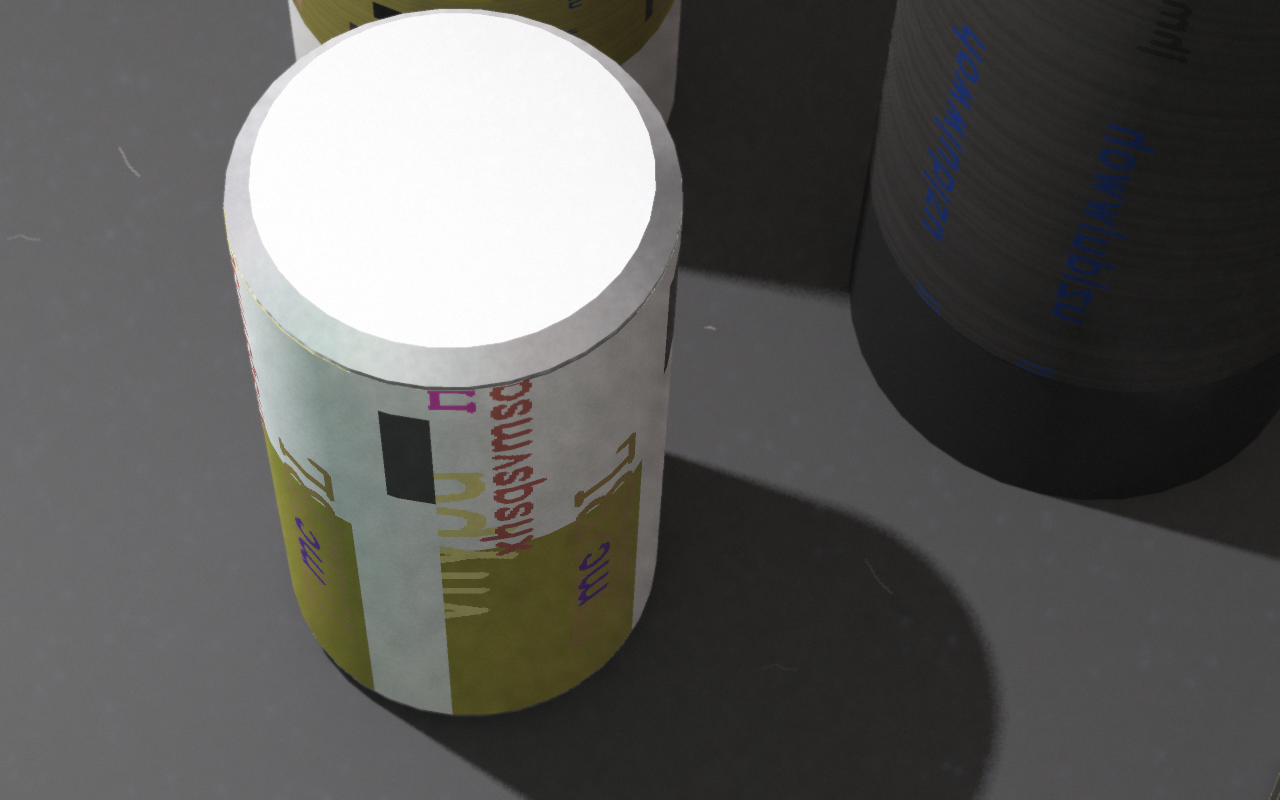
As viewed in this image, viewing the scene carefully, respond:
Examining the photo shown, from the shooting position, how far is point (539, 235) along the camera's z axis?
0.38m

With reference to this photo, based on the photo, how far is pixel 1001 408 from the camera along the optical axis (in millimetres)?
480

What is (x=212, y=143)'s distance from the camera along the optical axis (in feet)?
1.75

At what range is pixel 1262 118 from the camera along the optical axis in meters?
0.40

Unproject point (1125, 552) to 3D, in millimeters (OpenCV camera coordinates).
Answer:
(89, 28, 494)

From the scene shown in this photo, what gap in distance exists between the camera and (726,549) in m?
0.49

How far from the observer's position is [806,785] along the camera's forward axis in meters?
0.47

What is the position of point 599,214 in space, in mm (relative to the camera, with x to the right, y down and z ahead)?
(-6, -26, 381)

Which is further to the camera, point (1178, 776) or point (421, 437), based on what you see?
point (1178, 776)

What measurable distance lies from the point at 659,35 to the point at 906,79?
2.92 inches

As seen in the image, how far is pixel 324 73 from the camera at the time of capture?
0.39m

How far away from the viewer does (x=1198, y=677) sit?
482 mm

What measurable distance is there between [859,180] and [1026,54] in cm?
13.4

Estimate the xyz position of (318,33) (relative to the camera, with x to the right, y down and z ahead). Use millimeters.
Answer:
(-59, -67, 495)

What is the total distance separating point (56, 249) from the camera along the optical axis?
1.707 ft

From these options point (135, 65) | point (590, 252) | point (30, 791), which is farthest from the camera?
point (135, 65)

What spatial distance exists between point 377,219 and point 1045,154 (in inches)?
4.21

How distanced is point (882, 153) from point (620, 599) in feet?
0.30

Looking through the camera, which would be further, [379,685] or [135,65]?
[135,65]

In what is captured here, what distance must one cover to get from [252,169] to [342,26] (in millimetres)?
106

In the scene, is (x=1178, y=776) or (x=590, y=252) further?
(x=1178, y=776)

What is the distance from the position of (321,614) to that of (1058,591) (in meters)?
0.13

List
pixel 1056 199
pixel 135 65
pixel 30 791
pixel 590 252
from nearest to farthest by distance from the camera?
pixel 590 252 < pixel 1056 199 < pixel 30 791 < pixel 135 65
